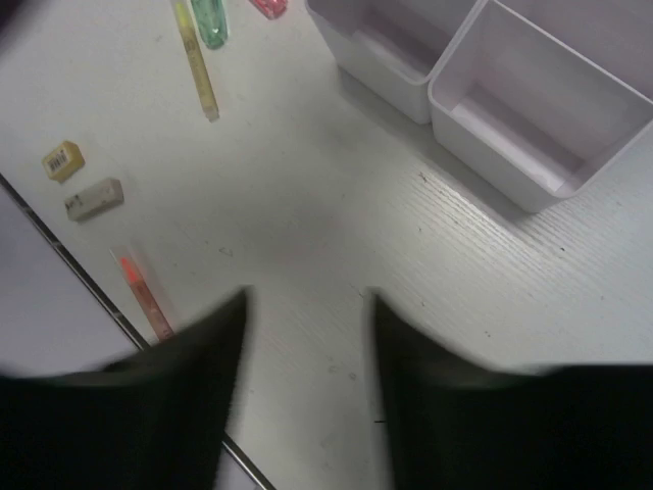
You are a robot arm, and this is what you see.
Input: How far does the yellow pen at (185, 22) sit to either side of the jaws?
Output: left by 11.6 cm
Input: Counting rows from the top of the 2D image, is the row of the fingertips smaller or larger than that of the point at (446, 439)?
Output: smaller
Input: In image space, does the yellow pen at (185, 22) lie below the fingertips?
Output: no
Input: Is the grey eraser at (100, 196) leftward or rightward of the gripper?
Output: left
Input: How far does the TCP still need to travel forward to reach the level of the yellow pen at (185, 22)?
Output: 27.9 cm
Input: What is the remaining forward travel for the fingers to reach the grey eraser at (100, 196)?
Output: 17.3 cm
